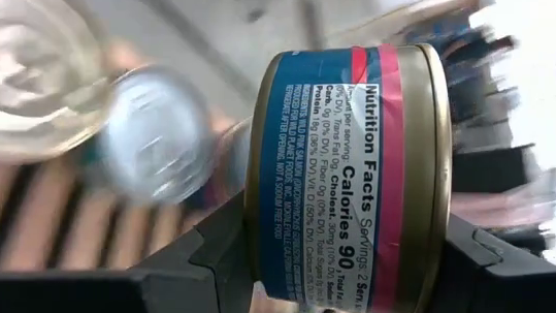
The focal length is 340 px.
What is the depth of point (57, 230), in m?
0.173
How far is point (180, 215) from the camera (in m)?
0.243
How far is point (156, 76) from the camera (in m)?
0.220
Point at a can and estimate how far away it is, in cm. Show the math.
Location: (349, 170)
Endpoints: (248, 172), (448, 186)
Apparent span = √((448 − 248)² + (186 − 172)²) = 200 px
Physical span ≈ 4.6 cm
Distance from the camera = focal length × physical span / apparent span = 340 × 4.6 / 200 = 7.8 cm
